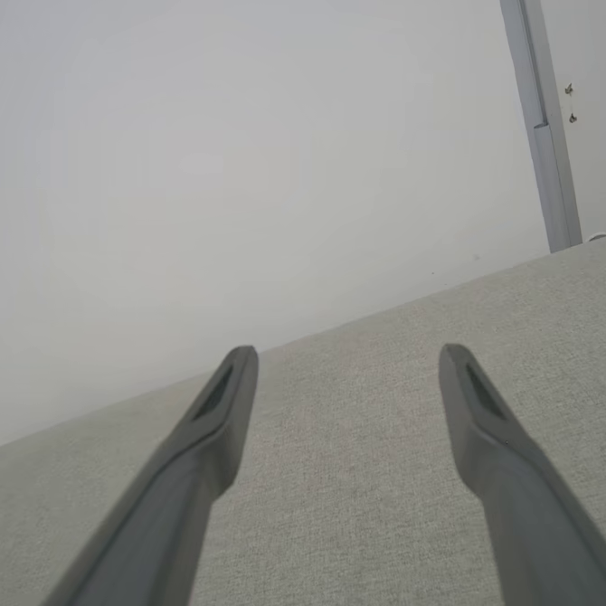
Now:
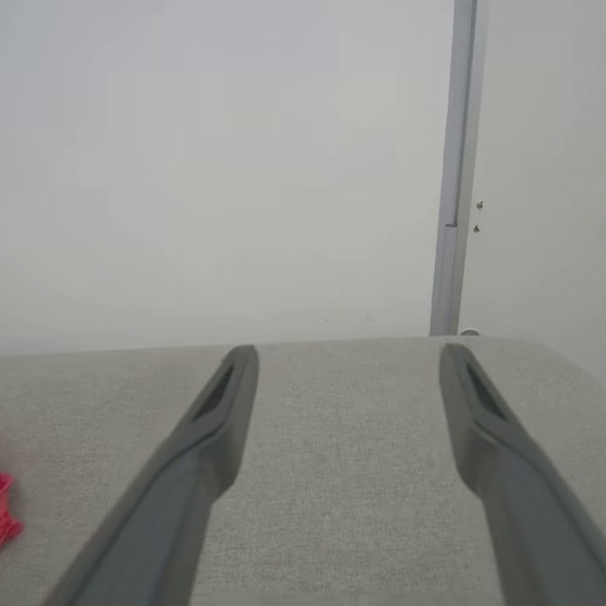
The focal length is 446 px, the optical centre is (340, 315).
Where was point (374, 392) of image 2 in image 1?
[508, 329]
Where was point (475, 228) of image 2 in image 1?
[570, 118]
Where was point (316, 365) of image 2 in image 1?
[434, 320]
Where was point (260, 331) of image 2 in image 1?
[369, 305]
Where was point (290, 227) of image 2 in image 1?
[366, 189]
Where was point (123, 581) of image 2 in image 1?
on the gripper
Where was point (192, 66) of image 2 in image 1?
[221, 66]
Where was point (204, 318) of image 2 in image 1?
[312, 309]
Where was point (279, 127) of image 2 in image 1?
[323, 91]
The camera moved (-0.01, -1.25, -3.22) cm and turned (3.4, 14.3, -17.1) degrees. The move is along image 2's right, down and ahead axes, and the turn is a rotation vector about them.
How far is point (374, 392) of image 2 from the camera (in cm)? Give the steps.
In image 1: (508, 329)
Lens distortion: small
Without the rotation = (508, 329) rotated by (-3.4, -14.3, 17.1) degrees = (377, 384)
Disparity in y = 384 − 392 = -8 px, too small to triangulate
Estimated depth ≈ 41.5 cm
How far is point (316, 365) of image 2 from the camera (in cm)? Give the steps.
In image 1: (434, 320)
Lens distortion: small
Without the rotation = (434, 320) rotated by (-3.4, -14.3, 17.1) degrees = (314, 357)
Disparity in y = 357 − 365 = -8 px, too small to triangulate
Estimated depth ≈ 46.7 cm
